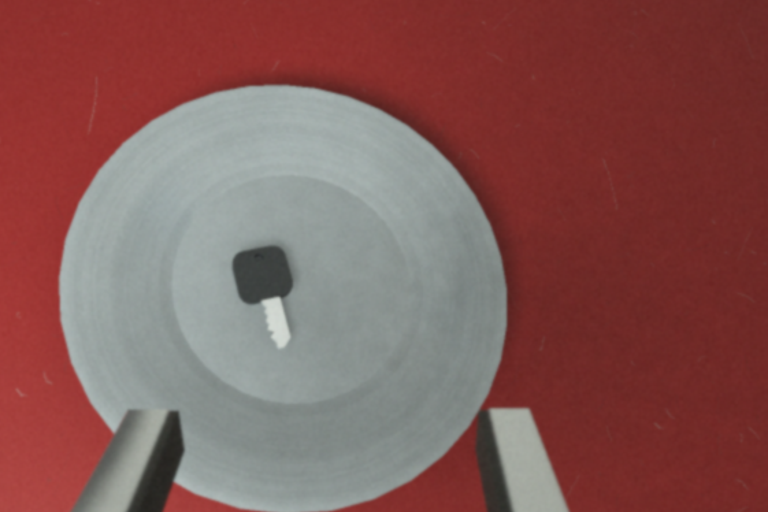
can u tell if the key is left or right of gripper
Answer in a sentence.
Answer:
Relative to my fingers, the key is on my left.
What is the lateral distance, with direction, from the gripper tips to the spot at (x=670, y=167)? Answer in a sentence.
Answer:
For the fingers to line up with the spot at (x=670, y=167), the hand should shift 185 millimeters to the right.
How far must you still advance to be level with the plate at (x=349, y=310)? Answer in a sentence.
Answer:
Looking down the gripper's axis, the fingertips are behind the plate by 127 millimeters.
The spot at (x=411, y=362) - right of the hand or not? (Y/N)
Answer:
Y
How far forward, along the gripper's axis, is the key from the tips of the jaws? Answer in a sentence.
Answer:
Moving straight along its axis, the tool tip reaches the level of the key after 124 millimeters.
